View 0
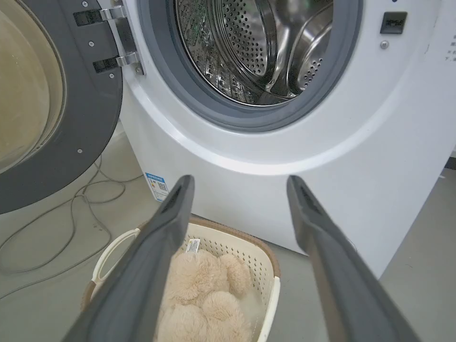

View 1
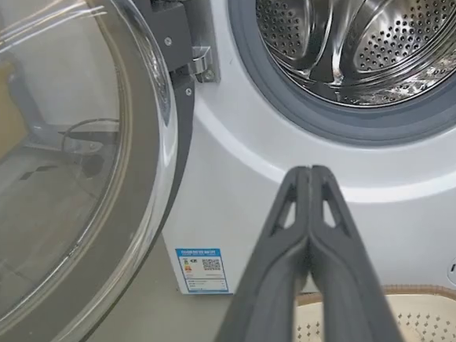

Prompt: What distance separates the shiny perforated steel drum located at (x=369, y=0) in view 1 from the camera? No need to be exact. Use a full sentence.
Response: Seen from the camera, the shiny perforated steel drum located at (x=369, y=0) in view 1 lies at a depth of 690 millimeters.

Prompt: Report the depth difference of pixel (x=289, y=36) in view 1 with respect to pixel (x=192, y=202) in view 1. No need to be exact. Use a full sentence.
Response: From the viewpoint, pixel (x=289, y=36) in view 1 is farther than pixel (x=192, y=202) in view 1 by approximately 220 millimeters.

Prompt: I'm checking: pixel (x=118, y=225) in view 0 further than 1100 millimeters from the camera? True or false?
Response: false

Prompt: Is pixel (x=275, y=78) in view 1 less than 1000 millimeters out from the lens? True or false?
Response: true

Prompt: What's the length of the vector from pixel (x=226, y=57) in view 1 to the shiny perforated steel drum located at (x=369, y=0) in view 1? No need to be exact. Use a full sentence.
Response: Measured in 3D, the distance from pixel (x=226, y=57) in view 1 to the shiny perforated steel drum located at (x=369, y=0) in view 1 is 420 millimeters.

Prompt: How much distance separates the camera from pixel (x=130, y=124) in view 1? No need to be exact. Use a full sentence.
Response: Along the camera's viewing axis, pixel (x=130, y=124) in view 1 is 293 millimeters out.

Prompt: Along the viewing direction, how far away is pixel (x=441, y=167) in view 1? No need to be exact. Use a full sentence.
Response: Pixel (x=441, y=167) in view 1 has a depth from the camera of 464 millimeters.

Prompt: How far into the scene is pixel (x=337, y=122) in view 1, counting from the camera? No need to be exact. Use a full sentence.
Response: Relative to the camera, pixel (x=337, y=122) in view 1 sits at a depth of 466 millimeters.

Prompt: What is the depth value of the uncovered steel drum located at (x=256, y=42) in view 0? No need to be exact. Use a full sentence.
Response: The z-distance from the camera to the uncovered steel drum located at (x=256, y=42) in view 0 is 675 millimeters.

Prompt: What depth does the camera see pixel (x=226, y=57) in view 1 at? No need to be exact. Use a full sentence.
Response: Pixel (x=226, y=57) in view 1 appears at a camera distance of 439 millimeters.

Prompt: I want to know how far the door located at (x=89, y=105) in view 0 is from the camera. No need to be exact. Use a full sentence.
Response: From the lens, the door located at (x=89, y=105) in view 0 is about 417 millimeters away.

